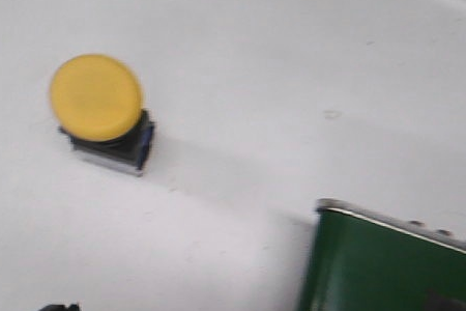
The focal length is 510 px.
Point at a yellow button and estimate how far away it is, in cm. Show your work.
Pixel: (95, 90)
Endpoints: (76, 57), (116, 137)
Apparent size = √((116 - 76)² + (137 - 57)²) = 89 px
Physical size ≈ 3.8 cm
Depth = focal length · physical size / apparent size = 510 · 3.8 / 89 = 21.8 cm
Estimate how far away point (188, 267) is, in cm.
27.8
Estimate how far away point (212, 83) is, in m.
0.299
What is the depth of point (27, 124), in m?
0.280
